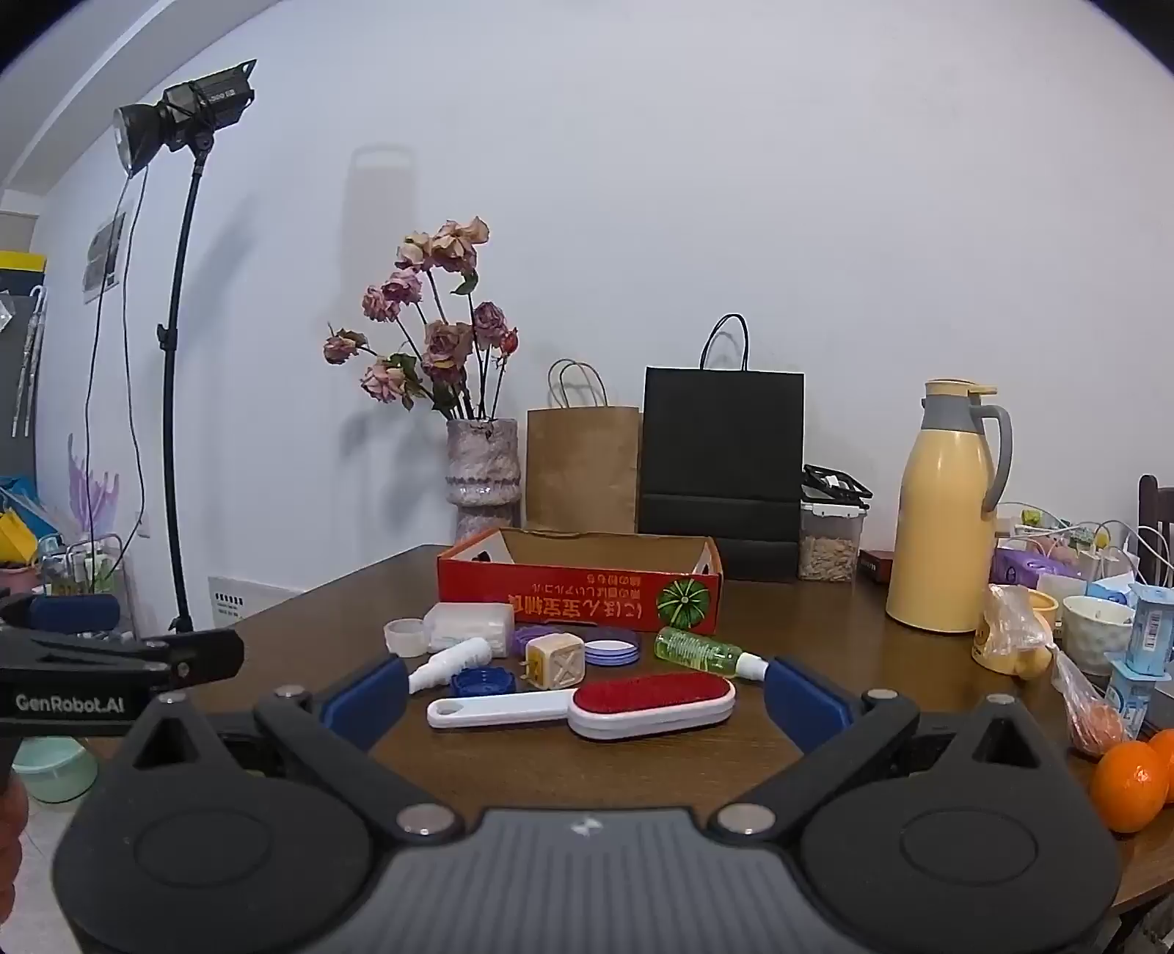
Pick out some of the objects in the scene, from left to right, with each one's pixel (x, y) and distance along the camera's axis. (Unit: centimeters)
white bottle: [439, 668]; 44.0 cm
marble flower vase: [483, 482]; 89.3 cm
blue round lid: [490, 680]; 43.7 cm
brown paper bag: [582, 467]; 90.7 cm
blue round lid: [608, 647]; 53.3 cm
red cardboard box: [634, 582]; 58.7 cm
red and white lint brush: [651, 704]; 37.7 cm
green bottle: [671, 644]; 50.5 cm
black paper bag: [721, 453]; 81.1 cm
clear square container: [829, 544]; 79.9 cm
red cardboard box: [876, 565]; 79.4 cm
yellow thermos jug: [951, 492]; 54.2 cm

